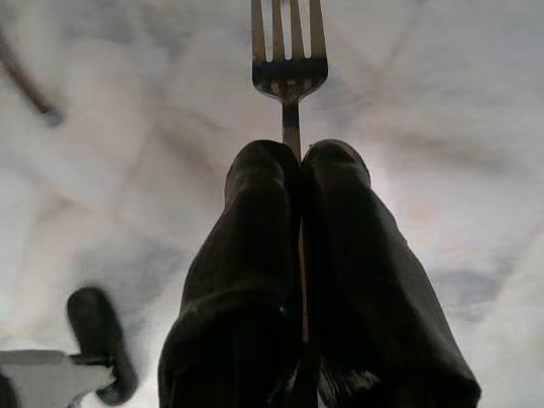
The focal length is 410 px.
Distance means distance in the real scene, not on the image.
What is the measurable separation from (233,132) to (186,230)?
0.532ft

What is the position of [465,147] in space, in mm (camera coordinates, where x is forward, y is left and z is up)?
(564, -273, 79)

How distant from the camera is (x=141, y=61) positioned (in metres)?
0.59

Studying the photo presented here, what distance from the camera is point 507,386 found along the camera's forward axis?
0.58 meters

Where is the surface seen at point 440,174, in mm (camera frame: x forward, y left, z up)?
(569, -239, 42)

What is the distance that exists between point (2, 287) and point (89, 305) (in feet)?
0.53

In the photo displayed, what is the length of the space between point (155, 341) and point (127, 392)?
3.46 inches

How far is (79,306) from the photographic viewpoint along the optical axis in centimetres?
59.7

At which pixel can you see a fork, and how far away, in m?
(290,73), 0.118 m

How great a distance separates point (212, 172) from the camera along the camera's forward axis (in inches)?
23.45

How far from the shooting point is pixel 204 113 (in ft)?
1.94

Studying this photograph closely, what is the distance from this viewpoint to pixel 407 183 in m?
0.57

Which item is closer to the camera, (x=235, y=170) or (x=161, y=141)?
(x=235, y=170)

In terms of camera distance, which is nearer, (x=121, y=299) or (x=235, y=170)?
(x=235, y=170)

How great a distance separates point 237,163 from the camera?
89 millimetres

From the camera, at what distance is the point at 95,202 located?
61.2 centimetres

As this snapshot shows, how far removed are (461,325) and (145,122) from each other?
0.56 metres

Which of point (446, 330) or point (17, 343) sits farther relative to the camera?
point (17, 343)
